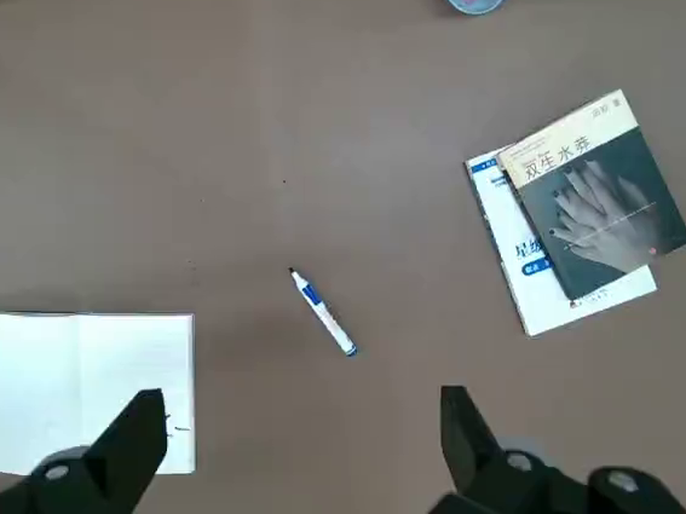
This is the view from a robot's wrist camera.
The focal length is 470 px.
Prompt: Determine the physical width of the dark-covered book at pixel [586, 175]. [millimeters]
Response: About 165 mm.

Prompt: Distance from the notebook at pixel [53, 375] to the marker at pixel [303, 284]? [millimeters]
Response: About 346 mm.

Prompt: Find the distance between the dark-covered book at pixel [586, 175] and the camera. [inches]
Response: About 22.5 in.

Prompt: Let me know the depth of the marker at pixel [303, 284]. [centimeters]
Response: About 59.2 cm.

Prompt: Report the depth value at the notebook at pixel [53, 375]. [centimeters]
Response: About 60.2 cm.

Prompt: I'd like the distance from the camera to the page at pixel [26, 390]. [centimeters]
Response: About 60.4 cm.

